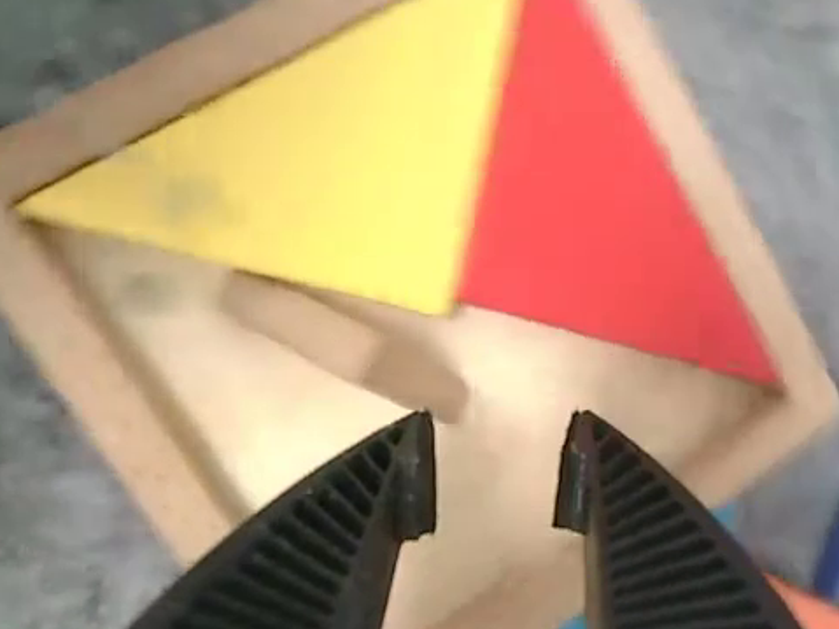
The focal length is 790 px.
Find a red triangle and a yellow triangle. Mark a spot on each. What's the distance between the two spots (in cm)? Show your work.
Red triangle: at (589, 226), depth ≈ 14.8 cm
Yellow triangle: at (319, 155), depth ≈ 13.4 cm
Difference across the image ≈ 4.9 cm
Depth difference = 14.8 − 13.4 = 1.4 cm
Straight-line distance = √(difference across the image² + depth difference²) = √(4.9² + 1.4²) = 5.1 cm
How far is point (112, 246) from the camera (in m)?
0.130
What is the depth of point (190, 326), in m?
0.135
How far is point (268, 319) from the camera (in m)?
0.139
